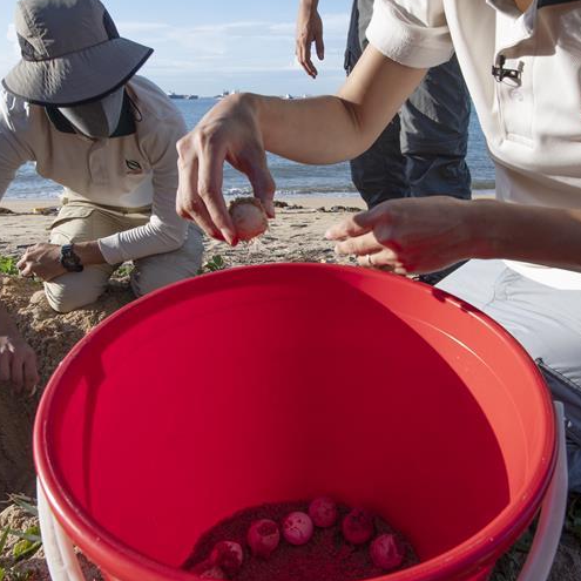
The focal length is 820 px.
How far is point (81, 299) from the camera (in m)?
1.954
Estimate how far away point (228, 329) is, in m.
1.161
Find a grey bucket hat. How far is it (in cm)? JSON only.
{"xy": [69, 49], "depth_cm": 170.3}
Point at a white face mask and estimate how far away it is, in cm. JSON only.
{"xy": [96, 115], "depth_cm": 175.5}
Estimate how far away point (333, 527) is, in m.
1.317
